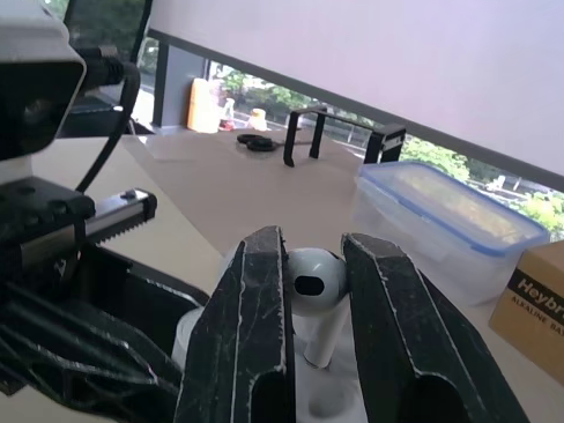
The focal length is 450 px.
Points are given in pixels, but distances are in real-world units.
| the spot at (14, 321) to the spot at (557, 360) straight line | 40.2 cm. |
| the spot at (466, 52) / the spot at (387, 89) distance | 16.9 cm. |
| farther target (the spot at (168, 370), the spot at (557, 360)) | The spot at (557, 360). |
